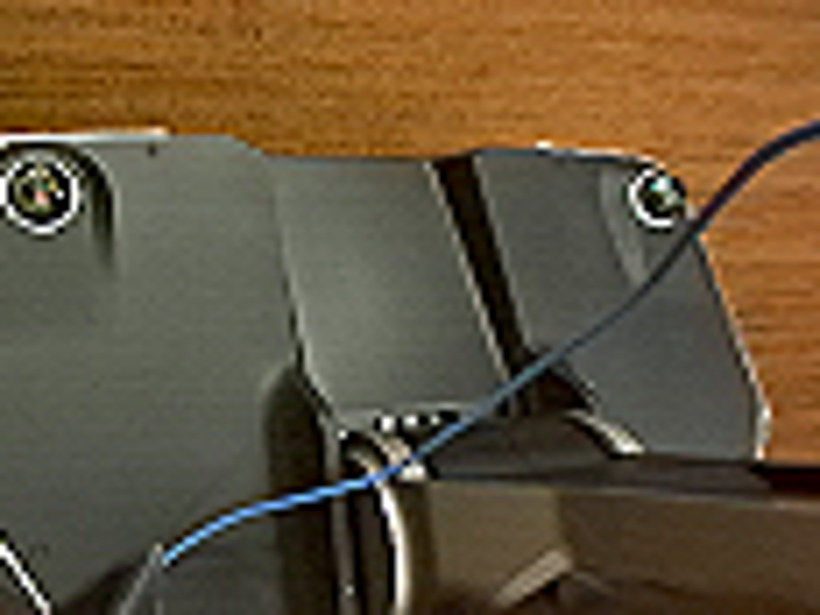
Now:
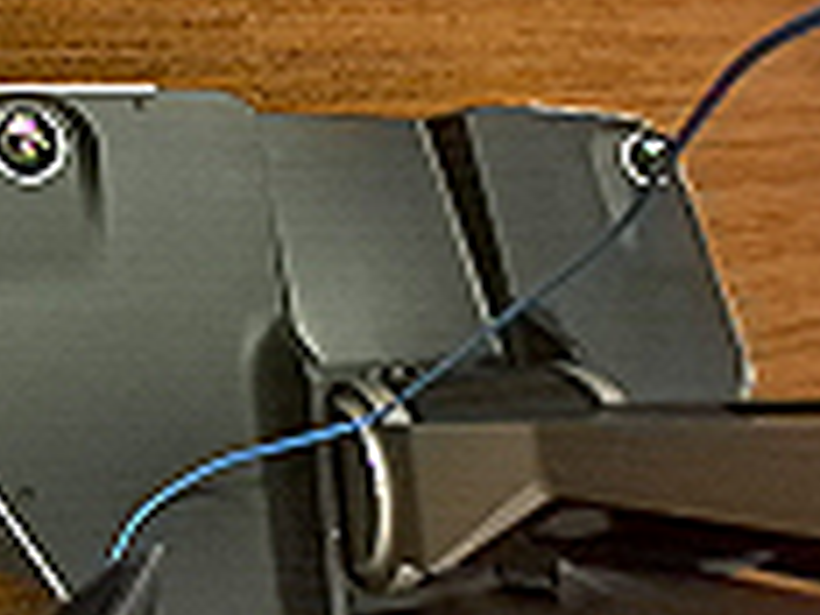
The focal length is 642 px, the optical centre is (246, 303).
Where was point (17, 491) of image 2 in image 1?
[31, 548]
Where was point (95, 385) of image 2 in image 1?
[108, 437]
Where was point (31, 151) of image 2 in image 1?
[45, 201]
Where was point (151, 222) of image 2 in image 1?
[164, 271]
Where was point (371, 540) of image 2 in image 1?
[388, 601]
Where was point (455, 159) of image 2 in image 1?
[463, 197]
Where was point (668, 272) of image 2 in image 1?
[679, 313]
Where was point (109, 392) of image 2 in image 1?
[122, 444]
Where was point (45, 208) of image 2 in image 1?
[59, 257]
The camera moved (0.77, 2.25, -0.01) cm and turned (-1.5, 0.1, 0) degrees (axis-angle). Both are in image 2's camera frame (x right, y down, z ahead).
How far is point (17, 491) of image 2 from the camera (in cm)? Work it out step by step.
Same point in image 1: (31, 548)
Lens distortion: small
Without the rotation = (31, 548) rotated by (1.5, -0.1, 0) degrees = (32, 529)
Shift in y = 529 − 491 = 38 px
Pixels from centre = 529 − 303 = 226 px
Depth = (focal length × move down − pixels from centre × move ahead) ÷ shift = (642 × 2.25 − 226 × (-0.01)) ÷ 38 = (1444.5 − (-2.26)) ÷ 38 = 1446.76 ÷ 38 = 38.1 cm
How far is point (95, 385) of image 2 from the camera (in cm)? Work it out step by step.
Same point in image 1: (108, 437)
Lens distortion: small
Without the rotation = (108, 437) rotated by (1.5, -0.1, 0) degrees = (108, 420)
Shift in y = 420 − 385 = 35 px
Pixels from centre = 420 − 303 = 117 px
Depth = (focal length × move down − pixels from centre × move ahead) ÷ shift = (642 × 2.25 − 117 × (-0.01)) ÷ 35 = (1444.5 − (-1.17)) ÷ 35 = 1445.67 ÷ 35 = 41.3 cm
